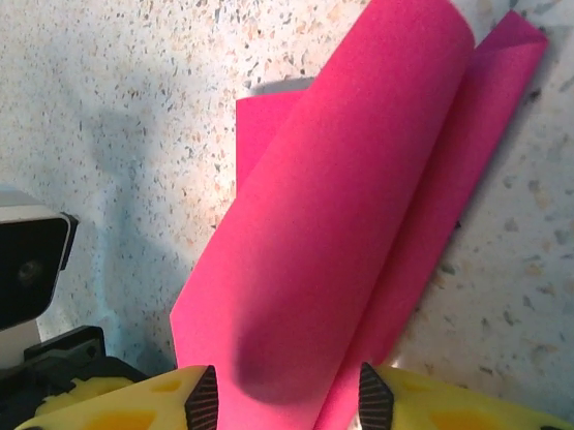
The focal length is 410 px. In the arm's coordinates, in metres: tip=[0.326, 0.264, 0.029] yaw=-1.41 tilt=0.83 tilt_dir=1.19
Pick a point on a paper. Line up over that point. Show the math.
Paper: pixel (271, 308)
Where the gripper would land: (308, 376)
Error right in the image ≈ -0.005 m
Error up in the image ≈ 0.017 m
Image right, in the arm's axes = (cos(yaw), sin(yaw)) = (cos(-1.41), sin(-1.41)) = (0.160, -0.987)
Image up, in the arm's axes = (-sin(yaw), cos(yaw)) = (0.987, 0.160)
Move = error right × image right + error up × image up = -0.005 × (0.160, -0.987) + 0.017 × (0.987, 0.160) = (0.016, 0.008) m
New position = tip + move = (0.326, 0.264) + (0.016, 0.008) = (0.342, 0.272) m
Distance to move = √(0.016² + 0.008²) = 0.018 m
Already lined up (within 0.02 m)? 0.018 < 0.02, so yes
